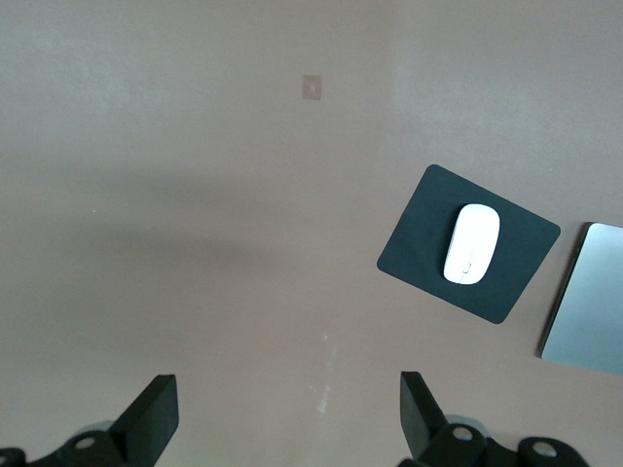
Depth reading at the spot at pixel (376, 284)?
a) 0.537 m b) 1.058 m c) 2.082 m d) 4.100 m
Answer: a) 0.537 m
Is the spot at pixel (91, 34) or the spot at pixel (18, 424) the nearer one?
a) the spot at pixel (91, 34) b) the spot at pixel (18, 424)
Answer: a) the spot at pixel (91, 34)
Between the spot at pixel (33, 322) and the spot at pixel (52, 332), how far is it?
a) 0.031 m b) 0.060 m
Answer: a) 0.031 m
